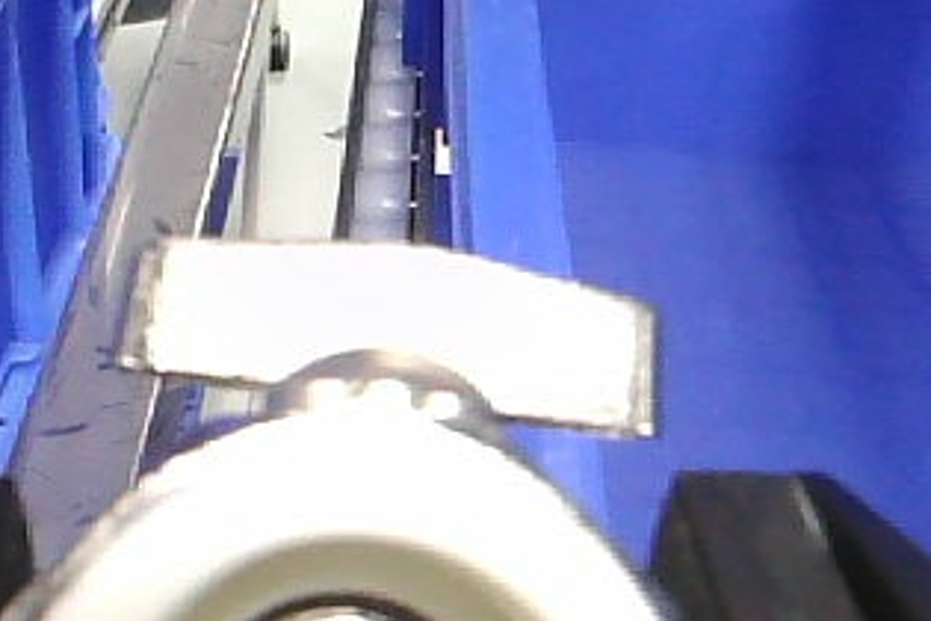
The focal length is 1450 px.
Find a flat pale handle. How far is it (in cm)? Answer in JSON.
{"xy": [394, 341], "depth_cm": 12.4}
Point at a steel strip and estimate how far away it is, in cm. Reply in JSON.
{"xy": [234, 22], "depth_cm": 63.5}
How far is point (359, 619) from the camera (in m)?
0.091
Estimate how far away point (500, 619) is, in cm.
9.0
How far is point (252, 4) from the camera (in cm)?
65.9
